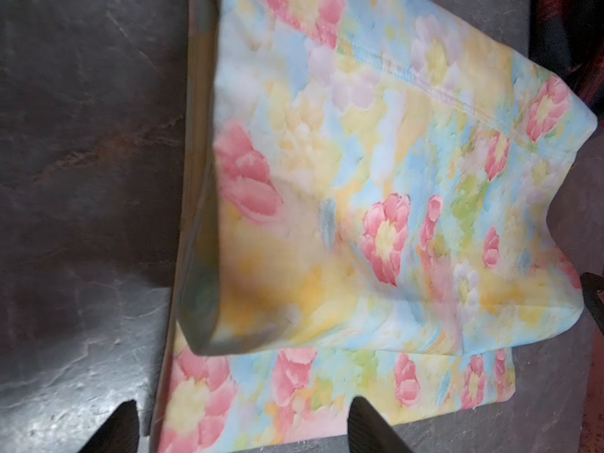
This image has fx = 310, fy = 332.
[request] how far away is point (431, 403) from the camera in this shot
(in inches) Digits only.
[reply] 9.7
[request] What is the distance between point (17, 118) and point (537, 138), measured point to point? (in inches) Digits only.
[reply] 13.9
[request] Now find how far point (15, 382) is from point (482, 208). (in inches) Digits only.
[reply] 11.7
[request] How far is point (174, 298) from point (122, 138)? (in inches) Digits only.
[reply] 2.5
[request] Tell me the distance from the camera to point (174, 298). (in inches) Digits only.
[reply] 4.9
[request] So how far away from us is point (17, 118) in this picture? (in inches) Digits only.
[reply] 3.5
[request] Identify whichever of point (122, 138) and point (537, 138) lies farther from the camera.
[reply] point (537, 138)
